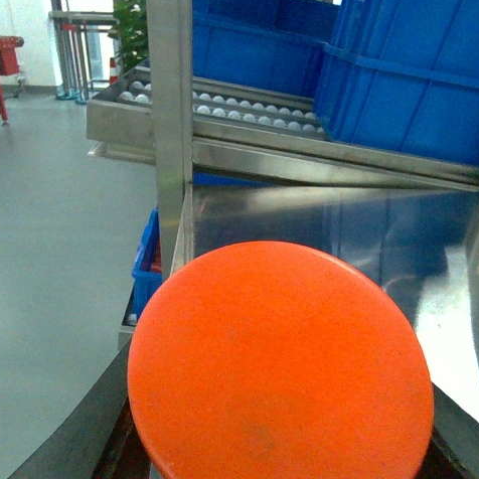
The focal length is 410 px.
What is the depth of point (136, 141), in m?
0.742
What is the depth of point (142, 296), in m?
1.014
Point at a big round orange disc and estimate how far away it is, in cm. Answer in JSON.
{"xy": [277, 367], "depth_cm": 6.2}
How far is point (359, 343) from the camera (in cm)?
6.4
